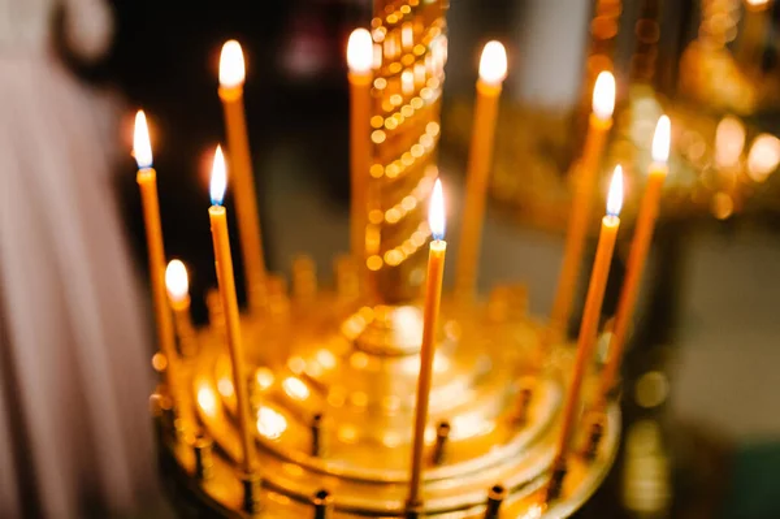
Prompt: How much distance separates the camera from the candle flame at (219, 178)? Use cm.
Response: 65.6

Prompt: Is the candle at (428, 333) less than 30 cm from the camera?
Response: no

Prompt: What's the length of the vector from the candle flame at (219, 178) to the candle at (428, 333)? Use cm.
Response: 15.0

